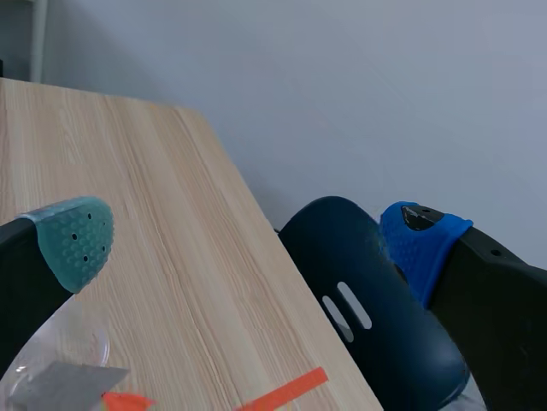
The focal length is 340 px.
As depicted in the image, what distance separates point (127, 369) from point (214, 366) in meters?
0.100

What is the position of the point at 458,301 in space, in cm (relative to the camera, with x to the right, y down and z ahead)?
(4.6, 2.5, 8.5)

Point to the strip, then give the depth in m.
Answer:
(69, 386), 0.329 m

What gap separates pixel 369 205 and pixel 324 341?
0.582 meters

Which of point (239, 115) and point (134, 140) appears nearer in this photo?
point (134, 140)

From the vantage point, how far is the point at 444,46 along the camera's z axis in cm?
74.6

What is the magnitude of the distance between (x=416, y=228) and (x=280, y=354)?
1.373 ft

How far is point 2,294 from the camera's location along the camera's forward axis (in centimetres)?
7.4

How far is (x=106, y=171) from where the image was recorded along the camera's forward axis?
547mm

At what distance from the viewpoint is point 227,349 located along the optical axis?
43.2 centimetres

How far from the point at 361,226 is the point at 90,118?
56.7 cm

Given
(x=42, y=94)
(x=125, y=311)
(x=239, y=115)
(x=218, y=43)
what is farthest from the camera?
(x=239, y=115)

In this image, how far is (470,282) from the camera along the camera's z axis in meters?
0.080

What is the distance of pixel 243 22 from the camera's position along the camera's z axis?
2.858ft

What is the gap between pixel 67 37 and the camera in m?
1.105

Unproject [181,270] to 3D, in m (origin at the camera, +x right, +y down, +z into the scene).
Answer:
(-0.141, 0.096, 0.485)

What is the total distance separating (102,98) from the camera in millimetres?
679

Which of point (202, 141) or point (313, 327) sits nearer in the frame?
point (313, 327)
